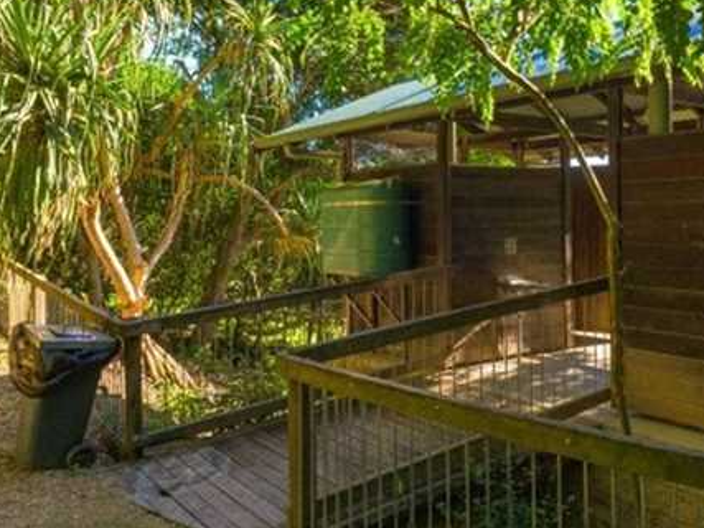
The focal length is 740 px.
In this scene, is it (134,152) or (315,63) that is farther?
(315,63)

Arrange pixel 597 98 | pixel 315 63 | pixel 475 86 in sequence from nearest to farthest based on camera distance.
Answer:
pixel 475 86 < pixel 597 98 < pixel 315 63

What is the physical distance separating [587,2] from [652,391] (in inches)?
120

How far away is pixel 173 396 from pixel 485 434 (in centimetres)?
545

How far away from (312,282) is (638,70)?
33.1 feet

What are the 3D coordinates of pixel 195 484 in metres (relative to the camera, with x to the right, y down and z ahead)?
(-0.91, 1.30, 4.73)

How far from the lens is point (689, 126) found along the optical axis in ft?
25.6

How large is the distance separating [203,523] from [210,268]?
9578mm

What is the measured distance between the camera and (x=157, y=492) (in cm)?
463

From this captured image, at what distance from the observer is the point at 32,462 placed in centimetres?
501

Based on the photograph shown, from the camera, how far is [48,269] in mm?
12518

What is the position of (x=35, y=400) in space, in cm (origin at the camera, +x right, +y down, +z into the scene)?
(-192, 81, 493)

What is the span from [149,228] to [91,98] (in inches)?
273

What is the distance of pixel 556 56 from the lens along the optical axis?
3.37 metres

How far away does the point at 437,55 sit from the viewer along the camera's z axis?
360cm

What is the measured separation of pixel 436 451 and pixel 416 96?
411 centimetres

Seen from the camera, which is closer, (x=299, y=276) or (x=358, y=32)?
(x=358, y=32)

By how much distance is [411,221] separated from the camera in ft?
24.8

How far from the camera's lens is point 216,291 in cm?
1286

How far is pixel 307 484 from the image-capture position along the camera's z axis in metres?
3.52

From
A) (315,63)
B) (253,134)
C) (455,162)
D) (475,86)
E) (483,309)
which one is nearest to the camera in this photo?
(475,86)

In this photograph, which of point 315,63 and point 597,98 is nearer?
point 597,98

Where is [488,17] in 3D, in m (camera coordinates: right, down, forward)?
(0.70, -1.26, 3.62)
